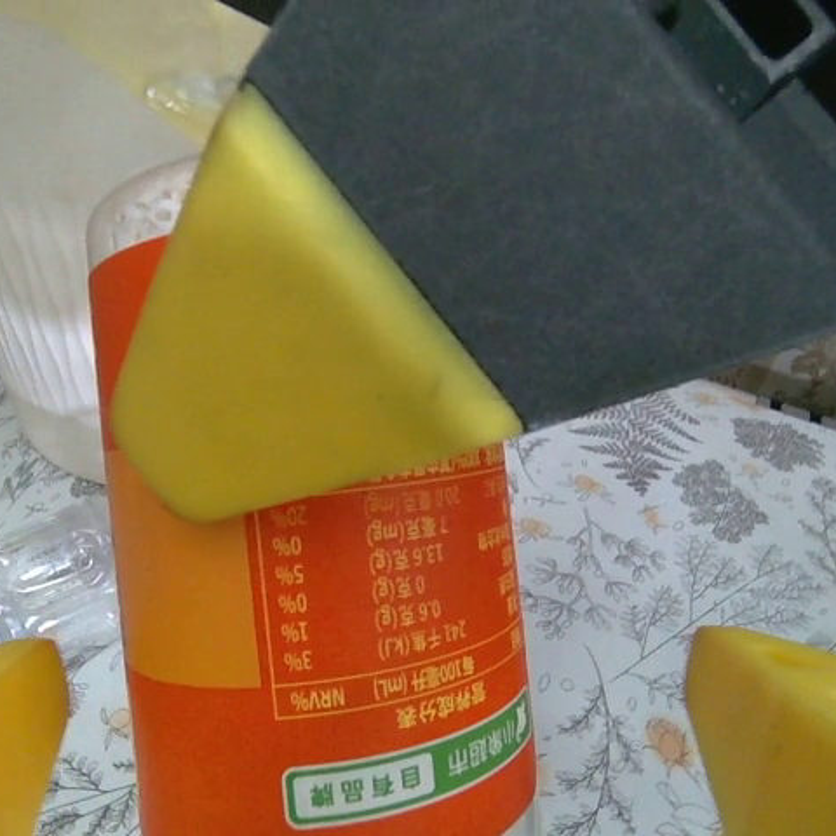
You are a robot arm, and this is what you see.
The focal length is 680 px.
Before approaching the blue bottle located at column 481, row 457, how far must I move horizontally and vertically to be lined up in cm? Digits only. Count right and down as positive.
blue bottle not found
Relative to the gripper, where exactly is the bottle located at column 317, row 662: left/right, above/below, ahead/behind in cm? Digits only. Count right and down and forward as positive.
(-0.6, -1.4, -1.3)
